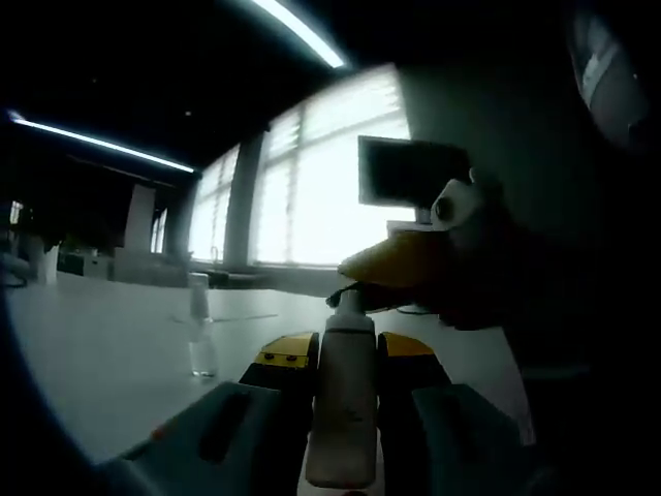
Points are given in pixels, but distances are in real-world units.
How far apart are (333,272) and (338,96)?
1.783 m

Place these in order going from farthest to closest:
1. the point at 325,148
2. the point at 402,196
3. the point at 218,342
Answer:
the point at 325,148, the point at 402,196, the point at 218,342

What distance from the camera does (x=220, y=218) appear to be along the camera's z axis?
2.779 meters

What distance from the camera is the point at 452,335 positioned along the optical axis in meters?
0.365

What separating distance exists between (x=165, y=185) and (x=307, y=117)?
4169 mm

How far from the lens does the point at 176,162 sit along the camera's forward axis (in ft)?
9.948

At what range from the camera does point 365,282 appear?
0.115 meters

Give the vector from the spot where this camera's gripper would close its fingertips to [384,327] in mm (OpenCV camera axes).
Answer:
(118, 161, 361)

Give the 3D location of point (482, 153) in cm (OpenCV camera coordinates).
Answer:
(89.1, -52.0, 103.1)

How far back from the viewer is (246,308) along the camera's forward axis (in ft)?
2.134

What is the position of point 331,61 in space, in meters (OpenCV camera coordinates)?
(-0.051, -1.625, 1.505)

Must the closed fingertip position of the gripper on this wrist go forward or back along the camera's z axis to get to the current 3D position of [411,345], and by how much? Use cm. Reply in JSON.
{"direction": "back", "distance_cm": 3.3}

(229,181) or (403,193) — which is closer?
(403,193)

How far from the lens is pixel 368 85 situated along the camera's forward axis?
5.711 feet

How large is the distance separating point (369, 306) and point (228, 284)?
5.626 feet

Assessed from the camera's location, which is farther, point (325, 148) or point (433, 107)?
point (325, 148)

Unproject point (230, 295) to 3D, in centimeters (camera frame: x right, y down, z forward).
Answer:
(-49.3, 26.1, 90.7)

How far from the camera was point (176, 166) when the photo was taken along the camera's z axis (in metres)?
3.043

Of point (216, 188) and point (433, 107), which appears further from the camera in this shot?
point (216, 188)

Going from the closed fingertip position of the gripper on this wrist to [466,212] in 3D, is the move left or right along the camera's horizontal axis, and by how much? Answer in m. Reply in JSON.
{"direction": "right", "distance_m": 0.118}

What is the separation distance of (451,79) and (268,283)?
2.373 meters

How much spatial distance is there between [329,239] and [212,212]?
2343 mm

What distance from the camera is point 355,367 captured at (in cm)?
8.7

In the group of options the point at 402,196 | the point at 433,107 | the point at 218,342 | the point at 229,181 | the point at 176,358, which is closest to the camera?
the point at 176,358

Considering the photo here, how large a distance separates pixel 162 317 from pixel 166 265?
72.7 cm

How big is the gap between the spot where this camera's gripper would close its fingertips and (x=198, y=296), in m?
0.161

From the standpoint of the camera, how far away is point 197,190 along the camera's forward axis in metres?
3.627
